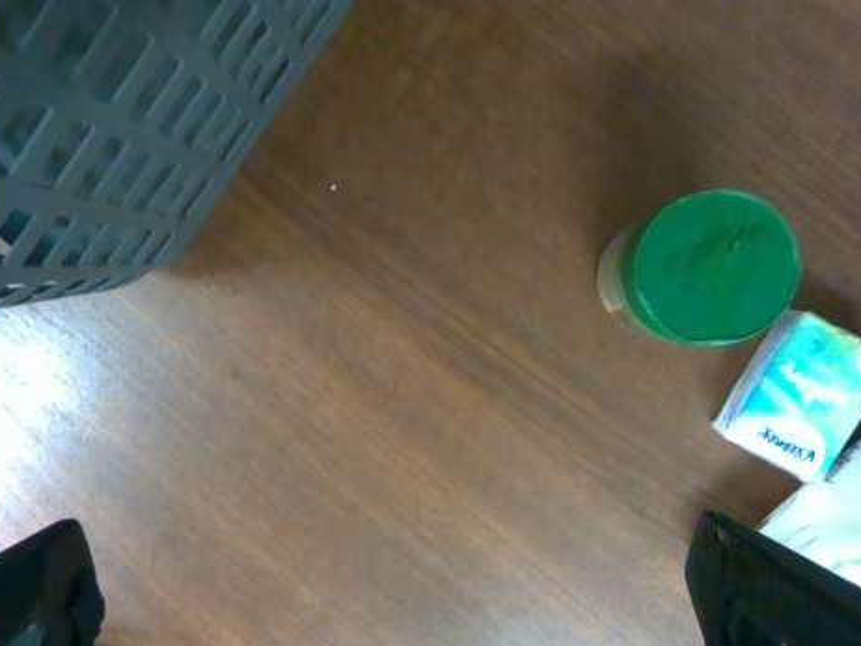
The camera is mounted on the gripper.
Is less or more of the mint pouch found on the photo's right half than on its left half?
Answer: More.
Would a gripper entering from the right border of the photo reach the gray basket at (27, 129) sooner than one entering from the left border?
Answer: No.
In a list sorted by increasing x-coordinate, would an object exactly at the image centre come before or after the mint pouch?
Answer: Before.
